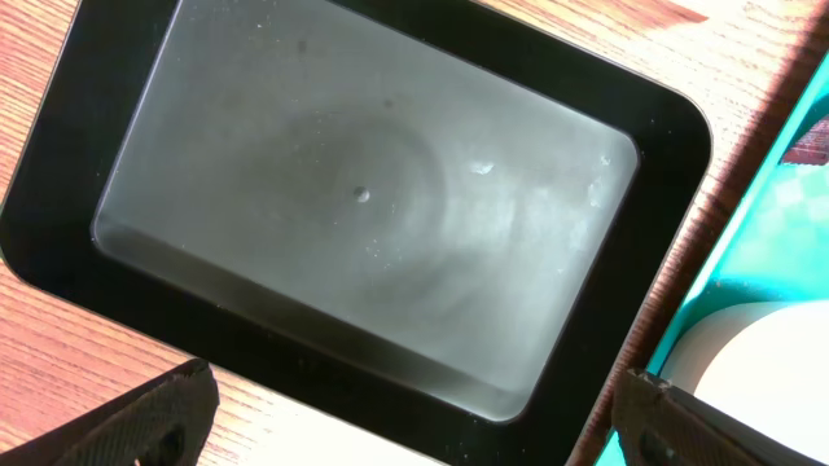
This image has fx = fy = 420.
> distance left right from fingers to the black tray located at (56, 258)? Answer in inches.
6.8 inches left
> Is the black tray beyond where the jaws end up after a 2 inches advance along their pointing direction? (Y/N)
Y
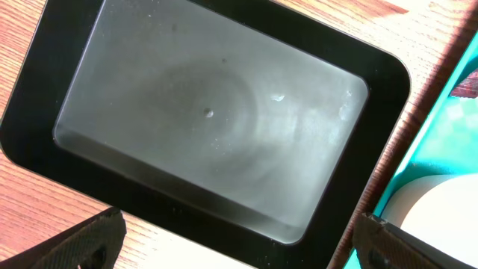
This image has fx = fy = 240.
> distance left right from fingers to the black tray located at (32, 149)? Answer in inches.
6.8 inches left
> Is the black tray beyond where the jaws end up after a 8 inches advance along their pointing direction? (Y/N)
N
